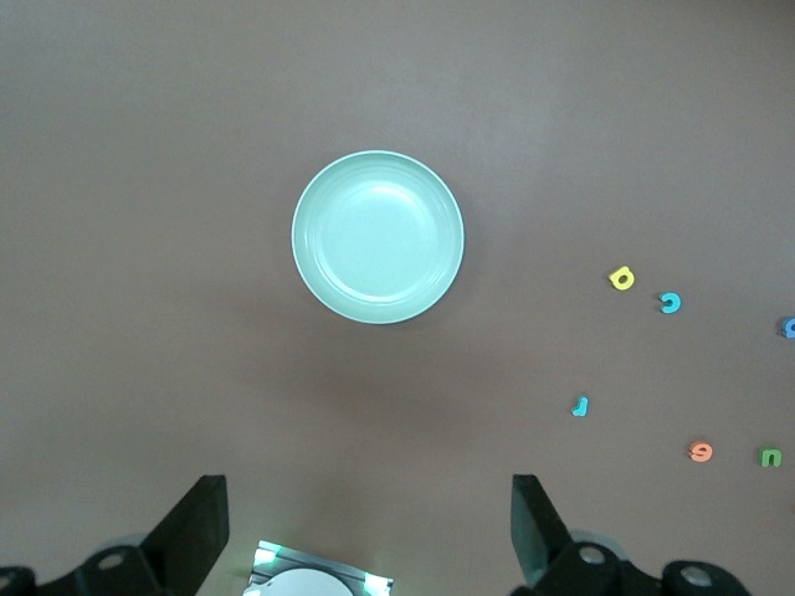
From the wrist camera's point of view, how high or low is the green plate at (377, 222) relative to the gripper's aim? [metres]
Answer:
up by 0.121 m
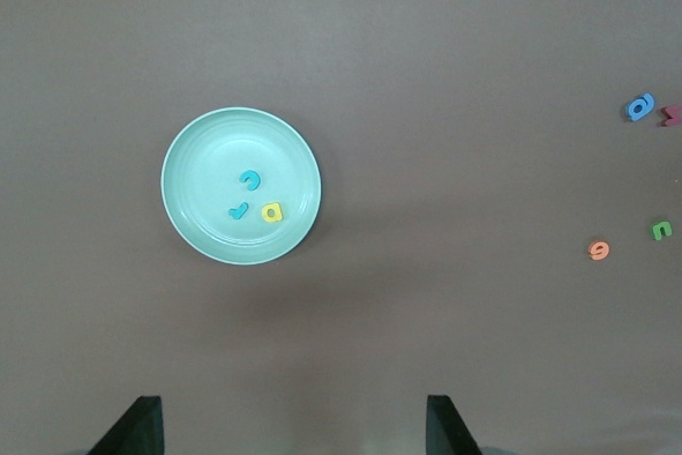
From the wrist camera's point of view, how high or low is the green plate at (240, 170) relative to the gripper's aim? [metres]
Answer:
up by 0.110 m
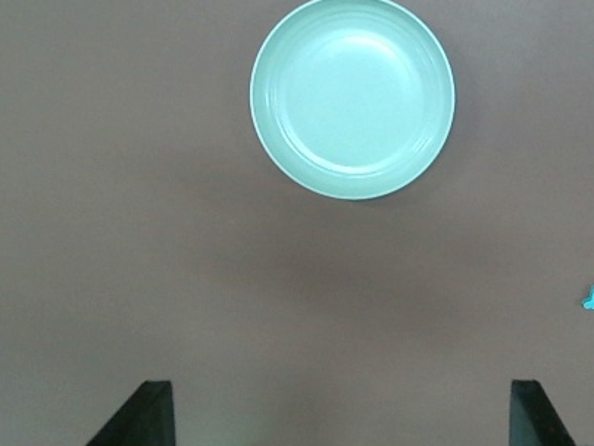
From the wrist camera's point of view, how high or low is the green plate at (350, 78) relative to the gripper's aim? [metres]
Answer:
up by 0.124 m
